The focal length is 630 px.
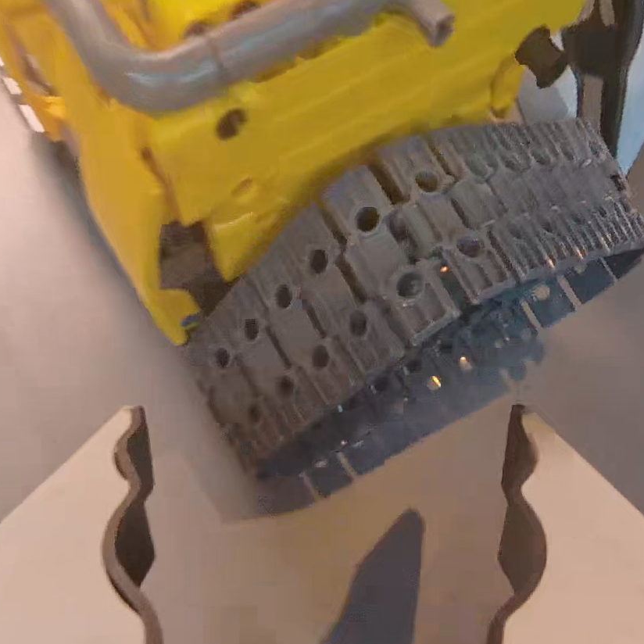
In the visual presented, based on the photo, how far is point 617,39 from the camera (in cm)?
18.4

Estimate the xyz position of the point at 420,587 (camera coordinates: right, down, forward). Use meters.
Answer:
(0.030, 0.081, 0.173)

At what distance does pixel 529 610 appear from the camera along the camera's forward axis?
0.07 meters

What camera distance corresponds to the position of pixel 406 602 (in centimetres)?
17.0

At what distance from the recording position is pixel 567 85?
177mm

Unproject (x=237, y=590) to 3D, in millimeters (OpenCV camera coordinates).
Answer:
(-24, 78, 165)

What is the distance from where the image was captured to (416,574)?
0.574 ft

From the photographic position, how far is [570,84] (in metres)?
0.18

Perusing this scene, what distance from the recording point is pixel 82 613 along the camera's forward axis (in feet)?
0.24

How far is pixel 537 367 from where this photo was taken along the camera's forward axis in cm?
21.9

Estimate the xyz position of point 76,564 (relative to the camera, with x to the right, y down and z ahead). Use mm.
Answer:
(-35, 35, 84)

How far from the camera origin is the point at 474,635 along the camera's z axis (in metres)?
0.17

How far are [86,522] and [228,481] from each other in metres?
0.09
